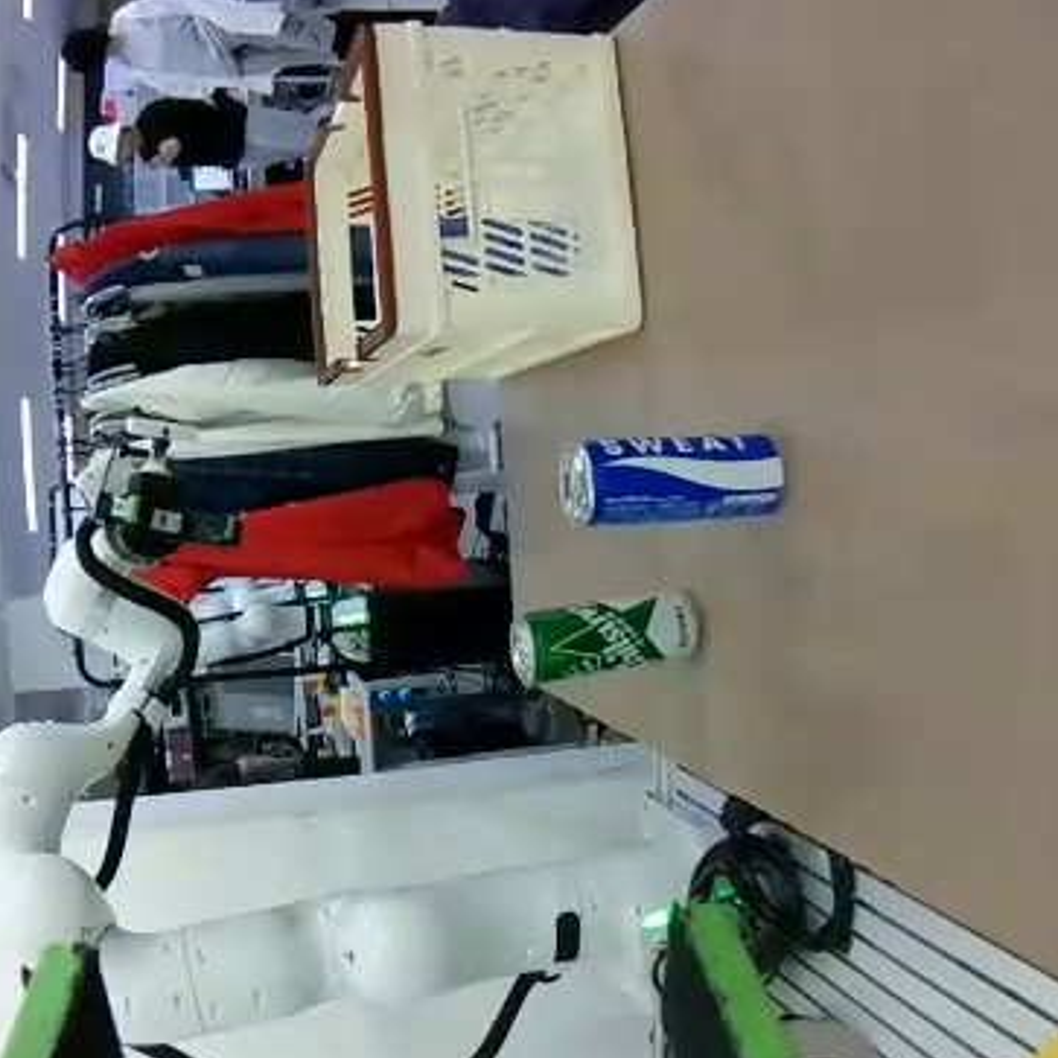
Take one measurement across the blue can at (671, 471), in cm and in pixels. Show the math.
True size ≈ 4.9 cm
Endpoints: (670, 439), (673, 521)
Size in the image = √((673 - 670)² + (521 - 439)²) = 82 px
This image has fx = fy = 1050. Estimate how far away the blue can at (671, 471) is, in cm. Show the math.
Distance from the camera = focal length × true size / size in the image = 1050 × 4.9 / 82 = 62.7 cm
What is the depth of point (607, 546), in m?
0.901
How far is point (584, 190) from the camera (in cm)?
76.0
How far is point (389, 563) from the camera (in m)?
2.145
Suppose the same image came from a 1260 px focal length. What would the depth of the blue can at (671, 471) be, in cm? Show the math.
Distance from the camera = focal length × true size / size in the image = 1260 × 4.9 / 82 = 75.3 cm
